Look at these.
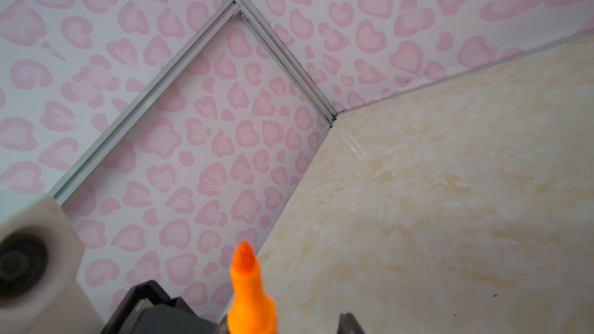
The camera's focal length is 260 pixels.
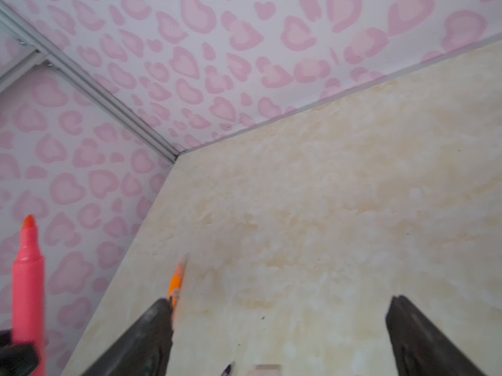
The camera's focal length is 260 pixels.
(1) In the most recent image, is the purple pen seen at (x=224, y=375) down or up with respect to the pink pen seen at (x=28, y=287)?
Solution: down
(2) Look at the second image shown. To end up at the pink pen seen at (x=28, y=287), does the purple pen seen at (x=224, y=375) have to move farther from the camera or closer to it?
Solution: closer
